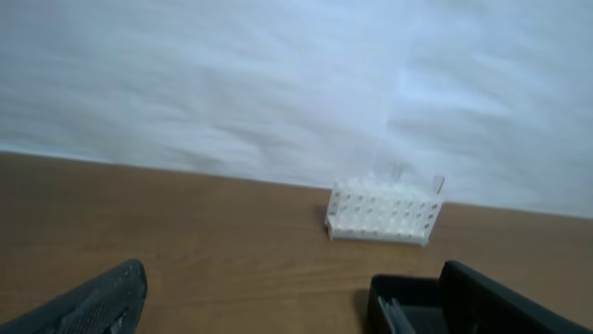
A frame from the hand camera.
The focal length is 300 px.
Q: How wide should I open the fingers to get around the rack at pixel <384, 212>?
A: I'd say 10.0 cm.
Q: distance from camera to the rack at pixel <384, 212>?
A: I'd estimate 49.2 cm.
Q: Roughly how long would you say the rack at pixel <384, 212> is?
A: Roughly 18.8 cm at its longest.
